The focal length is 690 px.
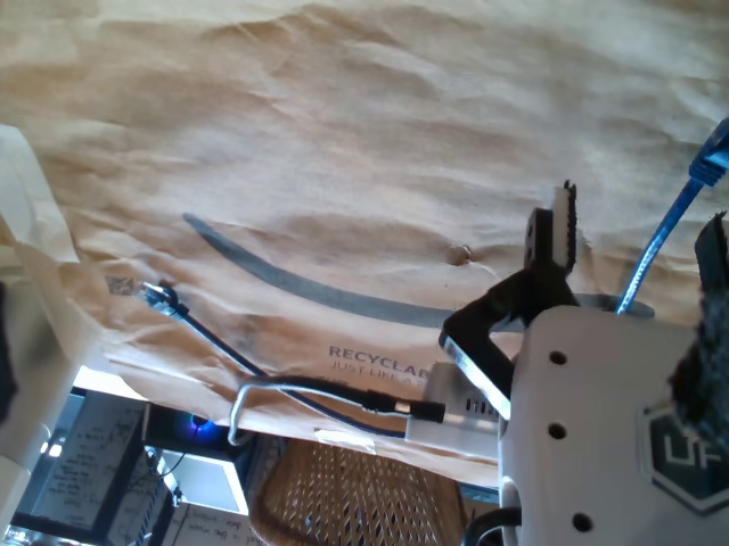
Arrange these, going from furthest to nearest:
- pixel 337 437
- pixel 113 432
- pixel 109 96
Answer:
pixel 113 432
pixel 337 437
pixel 109 96

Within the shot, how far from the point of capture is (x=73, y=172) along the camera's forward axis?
384 millimetres

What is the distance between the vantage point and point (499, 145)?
0.990 ft

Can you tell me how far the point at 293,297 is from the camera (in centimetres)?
44.3

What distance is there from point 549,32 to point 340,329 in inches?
10.25

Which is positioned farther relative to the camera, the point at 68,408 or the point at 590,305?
the point at 68,408

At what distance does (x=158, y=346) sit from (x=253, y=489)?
151.5cm

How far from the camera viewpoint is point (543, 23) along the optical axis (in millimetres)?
247

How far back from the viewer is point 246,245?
0.404m

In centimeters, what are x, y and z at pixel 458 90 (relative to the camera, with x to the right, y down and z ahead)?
(3.9, -7.5, 28.0)

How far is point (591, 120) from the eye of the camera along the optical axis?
281 millimetres

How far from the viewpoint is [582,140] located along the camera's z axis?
291mm

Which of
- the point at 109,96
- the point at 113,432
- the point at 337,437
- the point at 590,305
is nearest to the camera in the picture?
the point at 109,96

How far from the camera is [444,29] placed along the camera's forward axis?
0.841ft

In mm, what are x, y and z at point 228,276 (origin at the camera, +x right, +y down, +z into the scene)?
(-84, 0, 436)

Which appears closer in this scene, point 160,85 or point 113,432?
point 160,85

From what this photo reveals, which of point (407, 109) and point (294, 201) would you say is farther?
point (294, 201)

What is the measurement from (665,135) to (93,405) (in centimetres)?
265.5

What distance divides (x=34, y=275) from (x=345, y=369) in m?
0.228

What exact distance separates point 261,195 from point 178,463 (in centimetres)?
155.5

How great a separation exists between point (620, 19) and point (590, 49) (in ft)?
0.050

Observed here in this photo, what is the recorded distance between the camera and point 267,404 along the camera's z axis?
55.5cm

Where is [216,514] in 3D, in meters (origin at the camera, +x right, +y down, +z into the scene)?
(-0.503, 0.826, 2.429)
